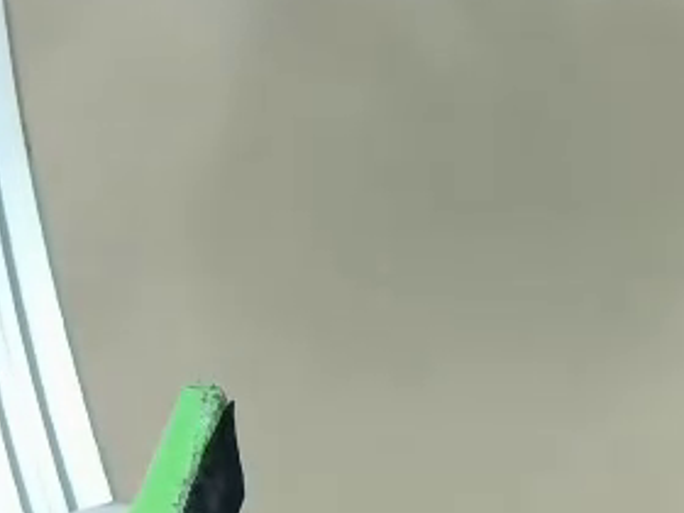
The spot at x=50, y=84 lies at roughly 420 millimetres from the camera.
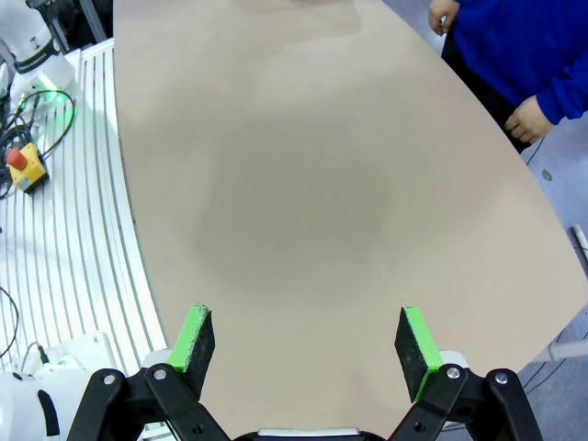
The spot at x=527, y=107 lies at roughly 579 millimetres from the camera.
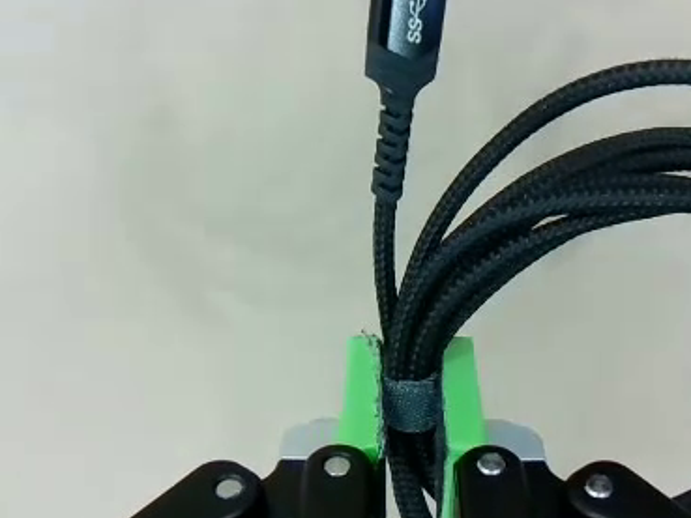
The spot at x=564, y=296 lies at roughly 262 millimetres from the camera.
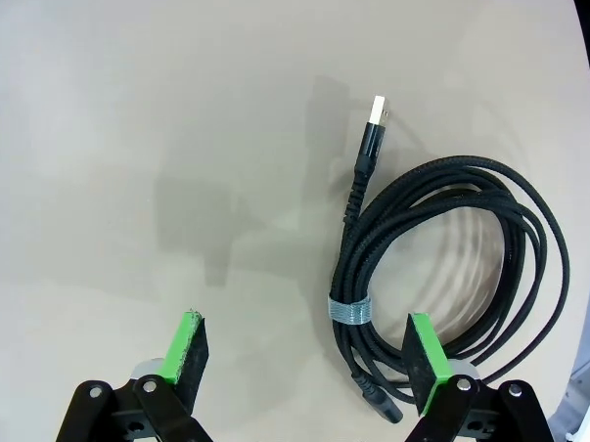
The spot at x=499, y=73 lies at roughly 171 millimetres from the camera.
